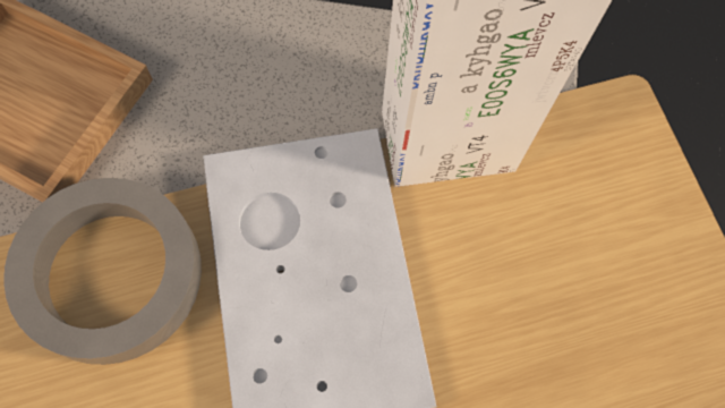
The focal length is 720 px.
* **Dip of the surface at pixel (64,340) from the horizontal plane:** 0 degrees
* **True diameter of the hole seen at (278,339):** 0.5 centimeters
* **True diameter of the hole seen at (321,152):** 0.9 centimeters
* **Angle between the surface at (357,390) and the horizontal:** 0 degrees
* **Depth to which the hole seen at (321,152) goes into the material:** 0.4 centimeters
